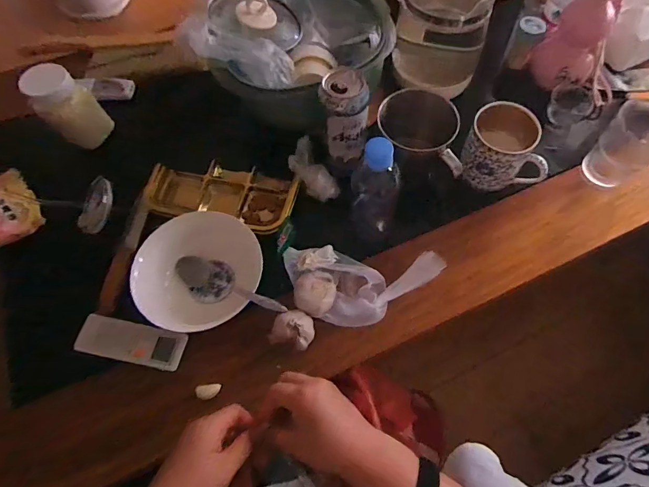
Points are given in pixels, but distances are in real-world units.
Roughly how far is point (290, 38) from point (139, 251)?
0.386 m

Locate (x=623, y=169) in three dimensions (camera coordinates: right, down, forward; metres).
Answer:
(0.479, -0.118, 0.578)

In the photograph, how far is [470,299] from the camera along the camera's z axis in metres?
0.520

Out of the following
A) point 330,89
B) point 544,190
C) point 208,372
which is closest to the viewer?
point 330,89

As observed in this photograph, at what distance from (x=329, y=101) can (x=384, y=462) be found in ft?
1.314

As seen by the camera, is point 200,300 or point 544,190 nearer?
point 200,300

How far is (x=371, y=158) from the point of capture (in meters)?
0.429

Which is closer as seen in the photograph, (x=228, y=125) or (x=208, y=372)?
(x=208, y=372)

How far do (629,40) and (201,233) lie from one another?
77.1 centimetres

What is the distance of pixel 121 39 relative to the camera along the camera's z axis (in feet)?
4.926

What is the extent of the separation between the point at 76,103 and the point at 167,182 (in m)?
0.162

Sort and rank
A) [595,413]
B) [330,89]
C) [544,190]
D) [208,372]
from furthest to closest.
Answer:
[595,413], [544,190], [208,372], [330,89]

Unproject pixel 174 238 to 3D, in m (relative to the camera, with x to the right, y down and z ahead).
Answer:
(-0.200, -0.007, 0.540)

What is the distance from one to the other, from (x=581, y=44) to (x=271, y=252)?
59.8 centimetres

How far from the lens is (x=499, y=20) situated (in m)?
0.824

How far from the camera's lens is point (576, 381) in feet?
2.437

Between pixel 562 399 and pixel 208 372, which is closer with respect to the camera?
pixel 208 372

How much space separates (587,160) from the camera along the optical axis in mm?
593

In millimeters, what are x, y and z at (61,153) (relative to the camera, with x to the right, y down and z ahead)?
(-409, -140, 642)

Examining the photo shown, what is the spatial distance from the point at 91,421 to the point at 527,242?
640mm

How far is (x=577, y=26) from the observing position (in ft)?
1.913

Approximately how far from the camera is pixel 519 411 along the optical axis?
74.9 cm

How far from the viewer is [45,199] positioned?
0.635 m
